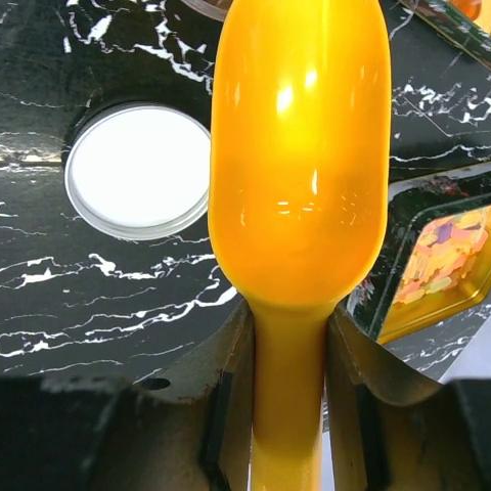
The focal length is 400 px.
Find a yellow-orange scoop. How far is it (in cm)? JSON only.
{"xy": [302, 97], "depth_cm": 11.0}
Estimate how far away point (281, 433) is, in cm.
12.7
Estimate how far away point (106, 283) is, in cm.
27.3
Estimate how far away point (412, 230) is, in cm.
31.9
